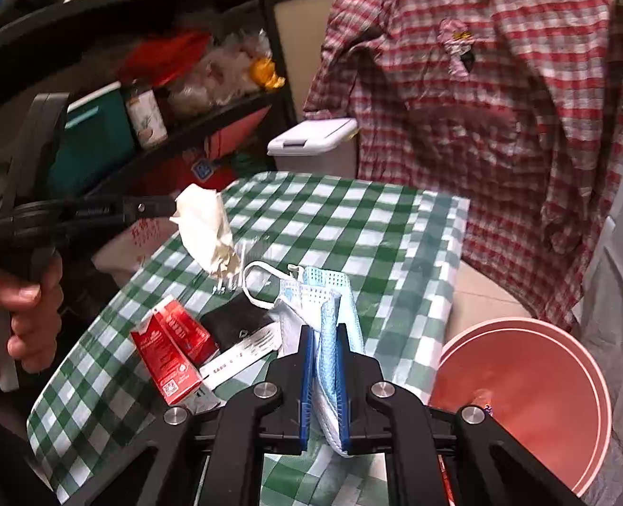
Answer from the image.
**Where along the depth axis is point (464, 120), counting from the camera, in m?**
0.55 meters.

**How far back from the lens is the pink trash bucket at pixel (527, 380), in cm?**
30 centimeters.

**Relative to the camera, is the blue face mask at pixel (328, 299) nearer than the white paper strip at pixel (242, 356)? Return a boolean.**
True

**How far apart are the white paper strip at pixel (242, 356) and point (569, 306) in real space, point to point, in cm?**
55 centimeters.

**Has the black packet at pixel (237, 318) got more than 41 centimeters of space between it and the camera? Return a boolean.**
False

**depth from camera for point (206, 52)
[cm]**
66 centimeters.

